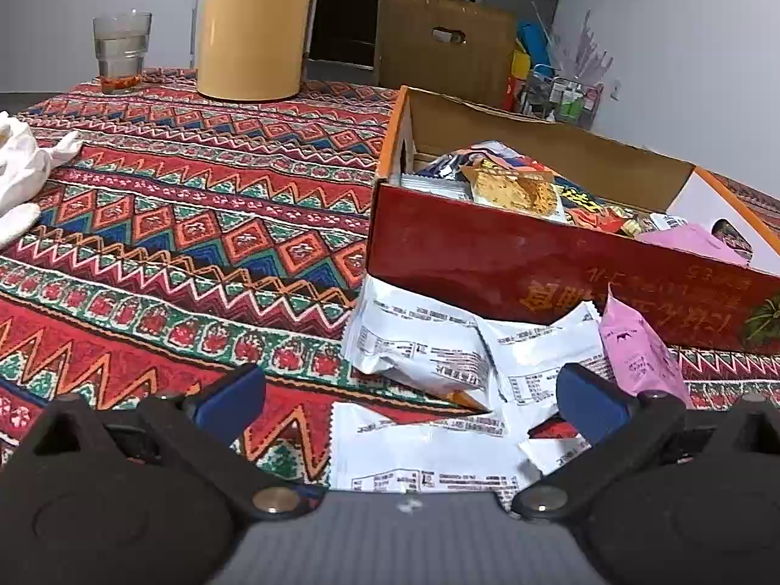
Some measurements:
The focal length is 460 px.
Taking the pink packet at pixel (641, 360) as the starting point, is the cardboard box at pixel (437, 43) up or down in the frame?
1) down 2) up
2
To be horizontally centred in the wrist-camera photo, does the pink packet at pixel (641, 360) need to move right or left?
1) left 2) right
1
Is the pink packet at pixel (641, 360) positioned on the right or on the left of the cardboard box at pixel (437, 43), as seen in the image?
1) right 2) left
1
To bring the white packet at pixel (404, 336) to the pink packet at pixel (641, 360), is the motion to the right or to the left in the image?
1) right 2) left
1
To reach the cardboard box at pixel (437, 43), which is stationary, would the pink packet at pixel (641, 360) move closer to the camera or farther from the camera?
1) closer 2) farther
2
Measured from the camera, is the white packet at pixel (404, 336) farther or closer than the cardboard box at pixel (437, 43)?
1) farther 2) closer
2
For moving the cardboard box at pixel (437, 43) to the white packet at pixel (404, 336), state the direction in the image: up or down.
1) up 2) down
2
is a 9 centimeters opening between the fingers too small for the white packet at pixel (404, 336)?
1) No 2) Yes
1
